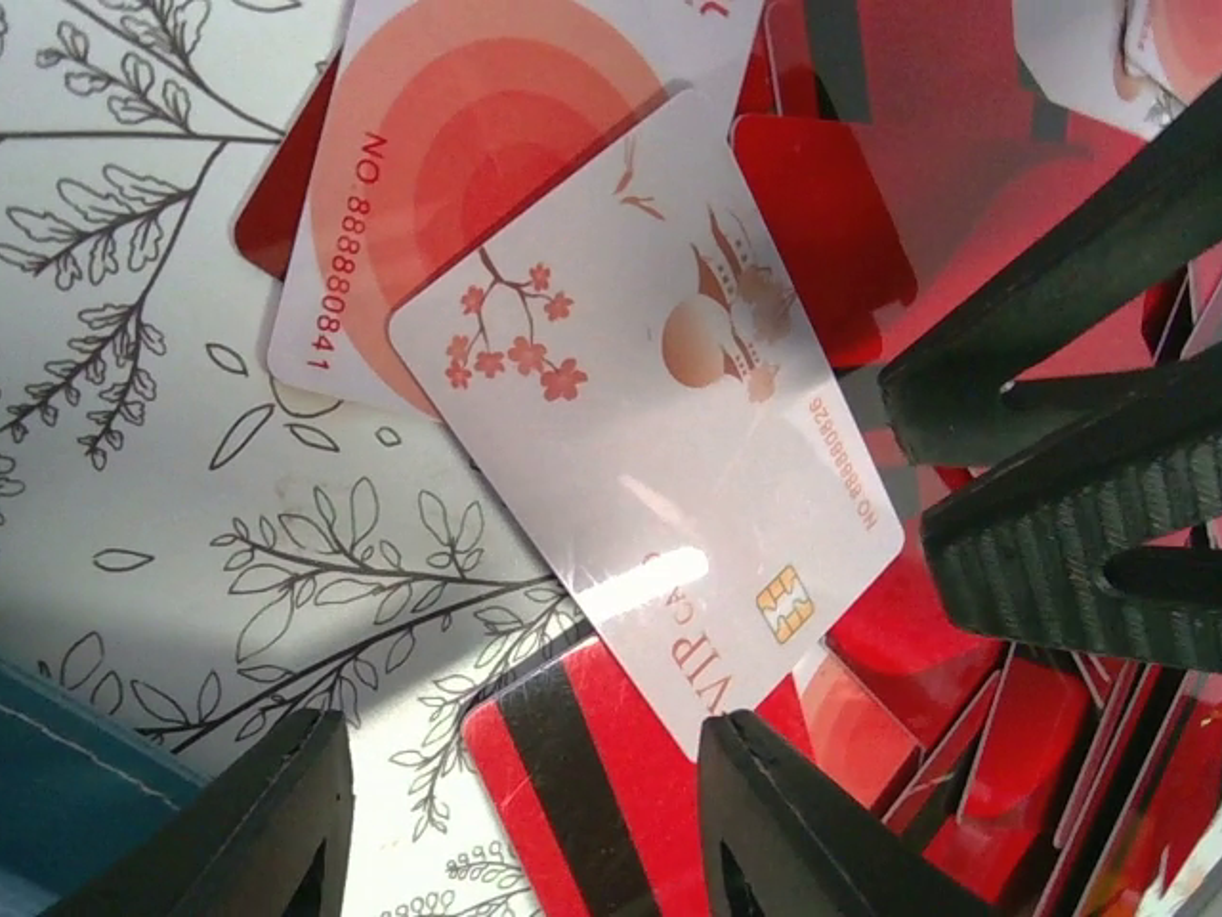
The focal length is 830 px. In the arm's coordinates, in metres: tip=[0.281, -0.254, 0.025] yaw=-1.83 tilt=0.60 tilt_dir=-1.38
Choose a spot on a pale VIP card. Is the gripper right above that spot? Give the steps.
Pale VIP card: at (608, 344)
Spot straight below the gripper: (457, 692)
Offset right in the image ~ 0.021 m
Offset up in the image ~ 0.046 m
Image right, in the arm's axes = (cos(yaw), sin(yaw)) = (cos(-1.83), sin(-1.83)) = (-0.256, -0.967)
Image up, in the arm's axes = (-sin(yaw), cos(yaw)) = (0.967, -0.256)
Move = offset right * image right + offset up * image up = 0.021 * (-0.256, -0.967) + 0.046 * (0.967, -0.256) = (0.039, -0.032) m
New position = tip + move = (0.281, -0.254) + (0.039, -0.032) = (0.320, -0.286) m
Distance to move = sqrt(0.039**2 + (-0.032)**2) = 0.050 m
Lined up (within 0.02 m)? 0.050 >= 0.02, so no
